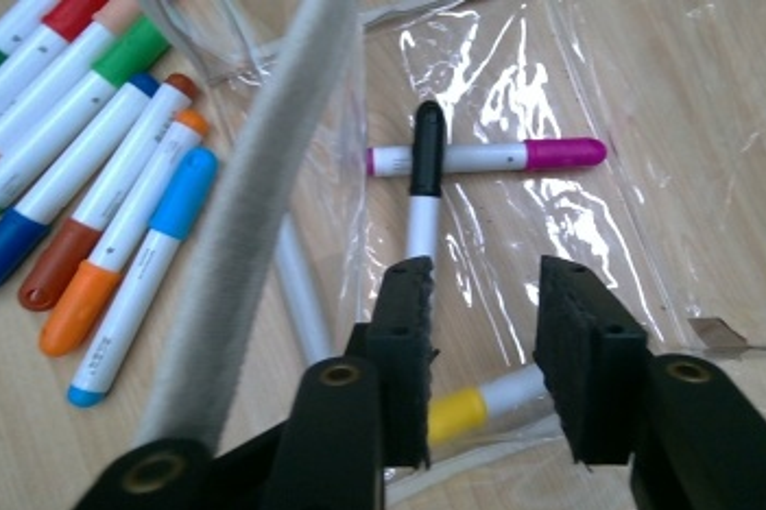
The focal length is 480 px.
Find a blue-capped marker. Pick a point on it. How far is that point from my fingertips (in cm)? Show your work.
Where the fingertips would meet: at (482, 289), depth ≈ 11.2 cm
Blue-capped marker: at (193, 179), depth ≈ 23.3 cm
Forward = object depth - fingertip depth = 23.3 - 11.2 = 12.1 cm
Right of the fingertips ≈ -13.3 cm
Down from the fingertips ≈ -4.7 cm
Distance = √(forward² + right² + down²) = √(12.1² + (-13.3)² + (-4.7)²) = 18.6 cm
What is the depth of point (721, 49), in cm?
28.7
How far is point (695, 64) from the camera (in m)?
0.284
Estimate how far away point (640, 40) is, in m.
0.282
